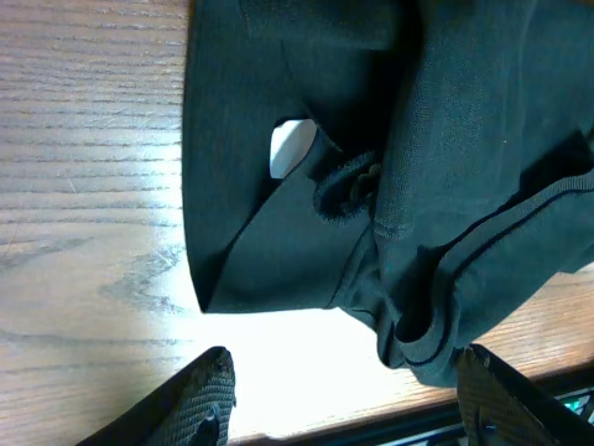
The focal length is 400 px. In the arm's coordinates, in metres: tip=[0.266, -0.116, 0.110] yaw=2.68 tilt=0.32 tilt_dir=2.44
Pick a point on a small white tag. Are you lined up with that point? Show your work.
Small white tag: pixel (292, 134)
Spot straight below the gripper: (271, 173)
Gap right in the picture ≈ 0.011 m
Gap up in the picture ≈ 0.019 m
Picture right, in the arm's axes = (cos(yaw), sin(yaw)) = (cos(2.68), sin(2.68)) = (-0.895, 0.445)
Picture up, in the arm's axes = (-sin(yaw), cos(yaw)) = (-0.445, -0.895)
Move = gap right * picture right + gap up * picture up = 0.011 * (-0.895, 0.445) + 0.019 * (-0.445, -0.895) = (-0.018, -0.012) m
Goal = tip + move = (0.266, -0.116) + (-0.018, -0.012) = (0.248, -0.128) m
Length of the move = sqrt((-0.018)^2 + (-0.012)^2) = 0.022 m
Lined up (within 0.02 m)? 0.022 >= 0.02, so no
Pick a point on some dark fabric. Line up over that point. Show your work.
Dark fabric: pixel (526, 143)
Spot straight below the gripper: (271, 173)
Gap right in the picture ≈ 0.141 m
Gap up in the picture ≈ 0.003 m
Picture right, in the arm's axes = (cos(yaw), sin(yaw)) = (cos(2.68), sin(2.68)) = (-0.895, 0.445)
Picture up, in the arm's axes = (-sin(yaw), cos(yaw)) = (-0.445, -0.895)
Move = gap right * picture right + gap up * picture up = 0.141 * (-0.895, 0.445) + 0.003 * (-0.445, -0.895) = (-0.128, 0.060) m
Goal = tip + move = (0.266, -0.116) + (-0.128, 0.060) = (0.138, -0.056) m
Length of the move = sqrt((-0.128)^2 + 0.060^2) = 0.141 m
Lined up to begin with (within 0.02 m)? 0.141 >= 0.02, so no
